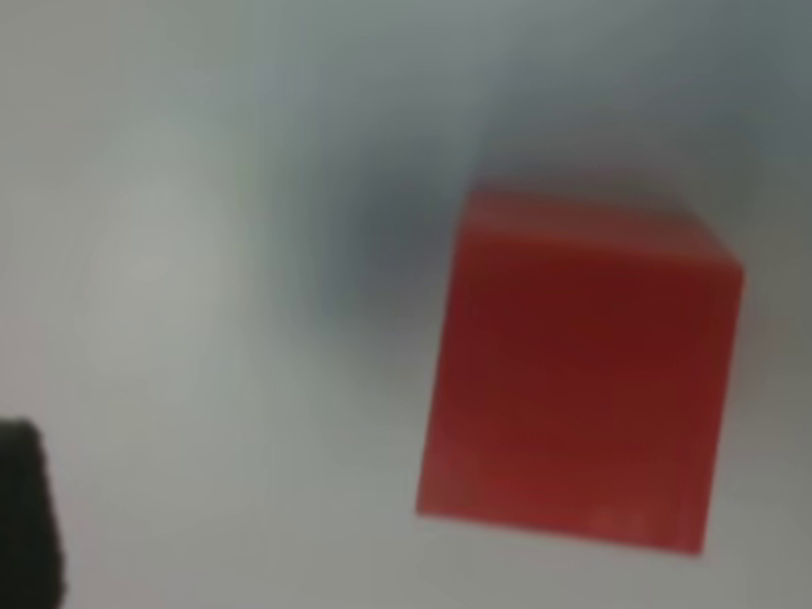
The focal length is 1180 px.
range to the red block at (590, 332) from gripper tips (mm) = 40
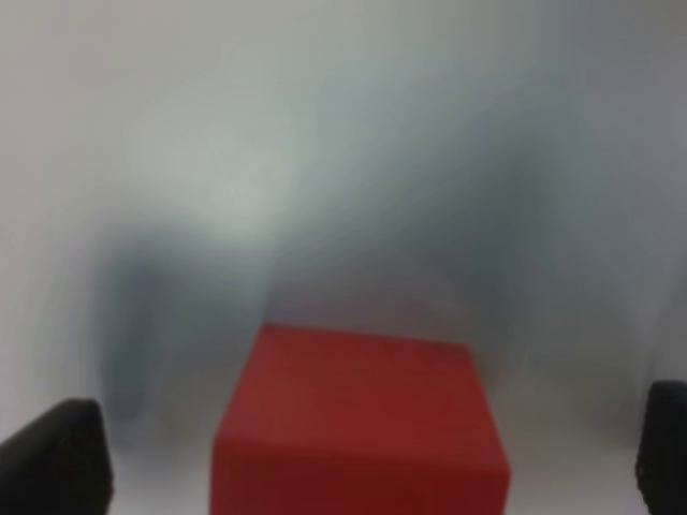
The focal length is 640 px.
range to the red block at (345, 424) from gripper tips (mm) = 28
